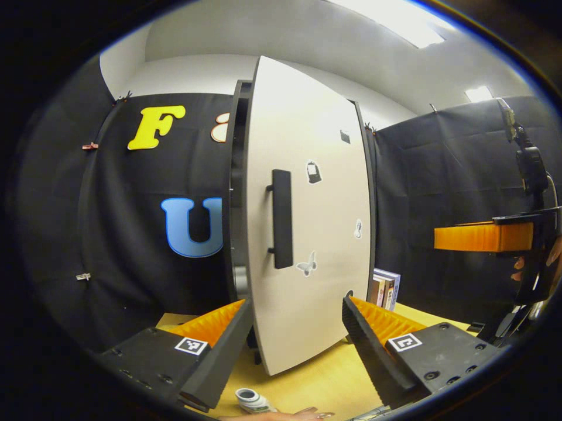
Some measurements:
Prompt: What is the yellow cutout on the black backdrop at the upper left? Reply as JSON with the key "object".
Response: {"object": "letter F"}

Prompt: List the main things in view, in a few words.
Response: White door, letter cutouts, black sheets, books, ceiling lights, orange-padded gripper fingers

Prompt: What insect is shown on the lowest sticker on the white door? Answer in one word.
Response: Butterfly

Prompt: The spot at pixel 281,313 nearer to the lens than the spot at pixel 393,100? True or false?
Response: True

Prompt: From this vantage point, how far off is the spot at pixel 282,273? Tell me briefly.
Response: About 27.4 centimeters from the camera.

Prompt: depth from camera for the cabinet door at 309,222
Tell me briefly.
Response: 31.7 centimeters or so.

